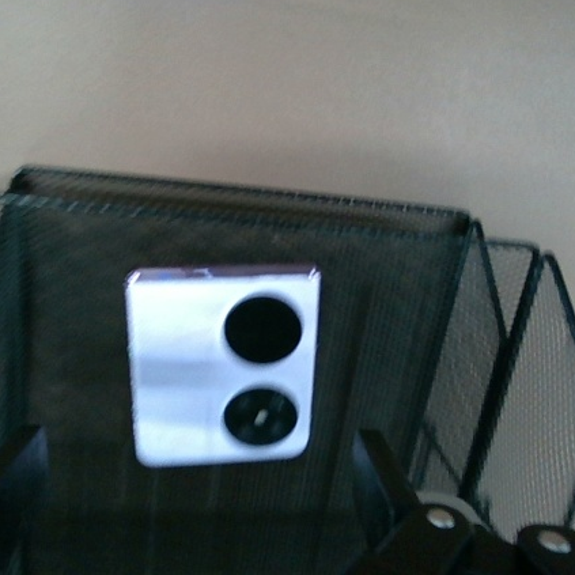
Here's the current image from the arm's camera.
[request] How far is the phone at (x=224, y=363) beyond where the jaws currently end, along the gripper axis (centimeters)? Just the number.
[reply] 4.5
